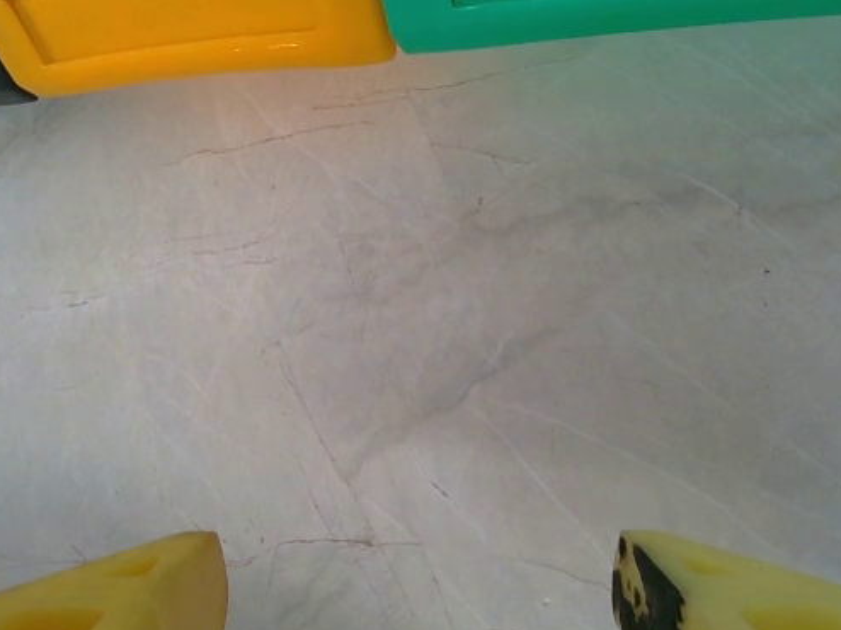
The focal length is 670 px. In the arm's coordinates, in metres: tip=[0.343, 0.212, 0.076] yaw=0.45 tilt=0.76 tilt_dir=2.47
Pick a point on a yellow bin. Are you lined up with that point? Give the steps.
Yellow bin: pixel (77, 17)
Going straight down, the gripper lands at: (525, 522)
Error right in the picture ≈ -0.106 m
Error up in the picture ≈ 0.131 m
Picture right, in the arm's axes = (cos(yaw), sin(yaw)) = (cos(0.45), sin(0.45)) = (0.900, 0.435)
Picture up, in the arm's axes = (-sin(yaw), cos(yaw)) = (-0.435, 0.900)
Move = error right · picture right + error up · picture up = -0.106 · (0.900, 0.435) + 0.131 · (-0.435, 0.900) = (-0.152, 0.072) m
Goal = tip + move = (0.343, 0.212) + (-0.152, 0.072) = (0.191, 0.284) m
Length of the move = √((-0.152)² + 0.072²) = 0.168 m
Lined up (within 0.02 m)? 0.168 ≥ 0.02, so no
